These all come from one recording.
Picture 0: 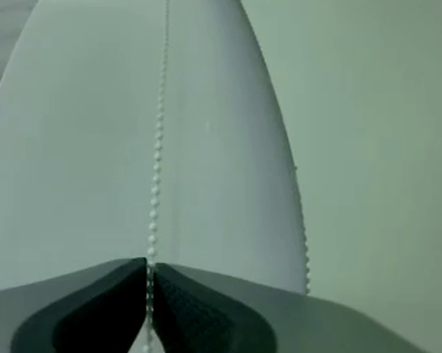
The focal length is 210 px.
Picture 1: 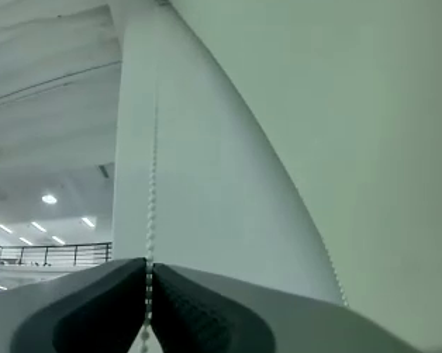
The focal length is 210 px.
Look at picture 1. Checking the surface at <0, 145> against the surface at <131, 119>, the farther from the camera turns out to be the surface at <0, 145>.
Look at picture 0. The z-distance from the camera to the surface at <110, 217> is 12.3 centimetres.
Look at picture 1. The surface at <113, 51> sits 111.2 centimetres from the camera.
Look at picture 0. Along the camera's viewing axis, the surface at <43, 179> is 11.0 centimetres out.
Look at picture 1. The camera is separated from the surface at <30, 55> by 87.3 centimetres.
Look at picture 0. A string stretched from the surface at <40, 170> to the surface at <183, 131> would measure 10.7 centimetres.
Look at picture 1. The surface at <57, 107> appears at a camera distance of 125.9 centimetres.
